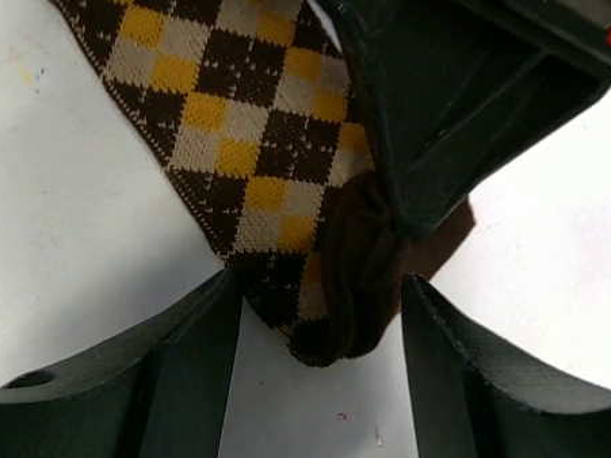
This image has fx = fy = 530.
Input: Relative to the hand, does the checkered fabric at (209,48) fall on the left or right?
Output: From what I can see, left.
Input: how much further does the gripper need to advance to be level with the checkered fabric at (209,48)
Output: 6.3 cm forward.
